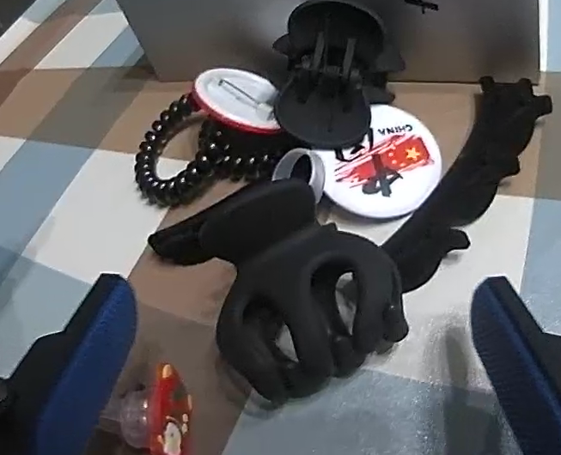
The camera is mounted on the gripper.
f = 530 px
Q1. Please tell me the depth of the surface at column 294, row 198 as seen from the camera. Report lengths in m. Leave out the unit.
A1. 0.128

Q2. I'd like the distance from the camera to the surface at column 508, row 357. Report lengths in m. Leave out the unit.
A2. 0.092

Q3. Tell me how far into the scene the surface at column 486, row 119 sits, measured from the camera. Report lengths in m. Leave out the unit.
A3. 0.164

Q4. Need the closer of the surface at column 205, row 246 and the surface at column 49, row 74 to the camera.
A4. surface at column 205, row 246

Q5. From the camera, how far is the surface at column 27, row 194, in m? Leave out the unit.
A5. 0.235

